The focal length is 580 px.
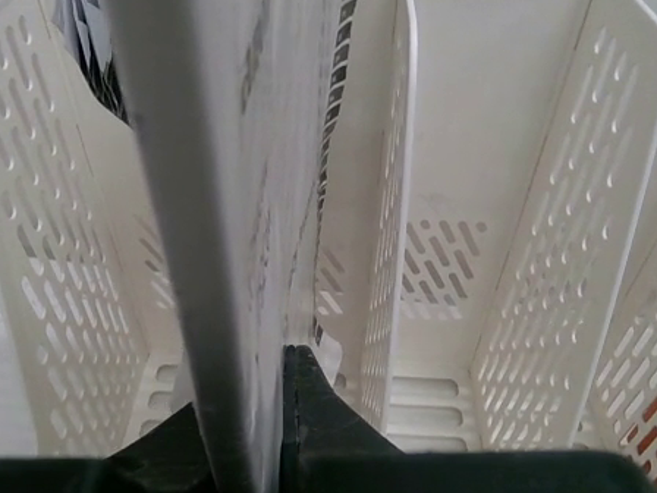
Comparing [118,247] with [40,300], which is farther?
[118,247]

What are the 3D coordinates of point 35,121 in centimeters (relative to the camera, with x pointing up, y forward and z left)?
(5.5, 24.9, 12.8)

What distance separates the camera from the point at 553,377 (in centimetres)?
27.4

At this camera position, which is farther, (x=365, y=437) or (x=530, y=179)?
(x=530, y=179)

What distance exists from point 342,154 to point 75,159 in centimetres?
13.5

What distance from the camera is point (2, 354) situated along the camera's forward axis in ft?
1.384

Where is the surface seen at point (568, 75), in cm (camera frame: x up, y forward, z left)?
(7.4, 26.1, -10.4)

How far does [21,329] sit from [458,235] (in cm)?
23.1

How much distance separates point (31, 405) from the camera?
9.68 inches

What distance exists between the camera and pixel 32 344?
24.6 centimetres

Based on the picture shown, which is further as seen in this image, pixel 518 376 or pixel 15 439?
pixel 15 439

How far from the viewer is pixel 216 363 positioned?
0.061 meters

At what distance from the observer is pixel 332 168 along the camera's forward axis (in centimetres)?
29.7

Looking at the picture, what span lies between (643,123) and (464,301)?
0.181m

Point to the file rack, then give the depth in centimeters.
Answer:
[543, 226], 29.2 centimeters

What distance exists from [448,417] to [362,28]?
0.834ft

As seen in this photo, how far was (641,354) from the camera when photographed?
0.335m

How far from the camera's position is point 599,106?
0.780 ft

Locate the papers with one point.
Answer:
(279, 109)
